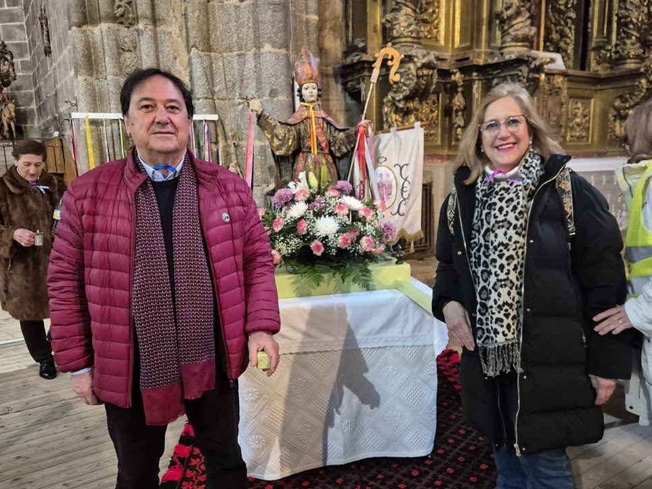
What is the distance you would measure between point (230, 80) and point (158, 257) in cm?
353

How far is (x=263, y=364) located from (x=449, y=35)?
14.6 feet

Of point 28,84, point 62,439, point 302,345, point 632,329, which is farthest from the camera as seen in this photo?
point 28,84

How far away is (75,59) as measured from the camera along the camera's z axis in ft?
14.8

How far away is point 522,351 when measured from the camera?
1561 millimetres

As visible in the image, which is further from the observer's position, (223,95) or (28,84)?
(28,84)

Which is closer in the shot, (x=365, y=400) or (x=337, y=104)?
(x=365, y=400)

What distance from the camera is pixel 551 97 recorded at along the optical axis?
547cm

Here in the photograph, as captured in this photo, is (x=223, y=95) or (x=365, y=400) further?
(x=223, y=95)

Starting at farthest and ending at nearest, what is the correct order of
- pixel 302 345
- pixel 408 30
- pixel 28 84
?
pixel 28 84, pixel 408 30, pixel 302 345

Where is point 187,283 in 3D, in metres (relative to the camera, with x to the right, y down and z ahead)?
(-0.44, 0.13, 1.63)

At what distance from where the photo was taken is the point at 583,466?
2.48 m

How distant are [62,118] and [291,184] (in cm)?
469

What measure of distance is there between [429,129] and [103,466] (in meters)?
3.88

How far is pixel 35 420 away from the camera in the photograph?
3.30m

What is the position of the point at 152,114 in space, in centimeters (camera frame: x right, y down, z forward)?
(-54, -41, 161)

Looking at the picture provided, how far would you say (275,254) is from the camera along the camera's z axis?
2692mm

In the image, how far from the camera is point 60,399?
11.7ft

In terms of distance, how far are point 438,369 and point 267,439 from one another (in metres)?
1.69

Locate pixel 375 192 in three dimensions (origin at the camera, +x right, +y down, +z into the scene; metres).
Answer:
(0.36, -0.37, 3.62)

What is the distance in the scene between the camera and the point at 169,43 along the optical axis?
15.2 ft

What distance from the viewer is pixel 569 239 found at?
154 centimetres

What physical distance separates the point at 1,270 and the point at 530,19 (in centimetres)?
504
